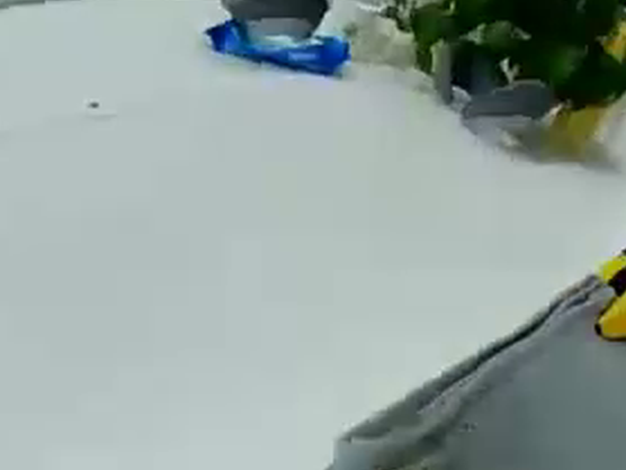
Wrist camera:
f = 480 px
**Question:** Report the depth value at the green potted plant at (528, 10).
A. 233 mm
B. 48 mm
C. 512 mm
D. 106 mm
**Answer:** C.

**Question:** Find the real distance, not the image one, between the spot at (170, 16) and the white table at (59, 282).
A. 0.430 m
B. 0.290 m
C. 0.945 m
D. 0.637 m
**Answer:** D.

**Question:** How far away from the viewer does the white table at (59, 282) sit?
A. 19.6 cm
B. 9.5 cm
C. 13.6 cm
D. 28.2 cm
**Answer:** A.

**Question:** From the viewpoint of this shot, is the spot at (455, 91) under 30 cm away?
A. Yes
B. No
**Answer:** B.

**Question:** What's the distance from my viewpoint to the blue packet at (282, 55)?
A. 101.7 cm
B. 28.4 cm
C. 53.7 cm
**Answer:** C.

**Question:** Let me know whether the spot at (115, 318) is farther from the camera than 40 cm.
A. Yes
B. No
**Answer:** B.

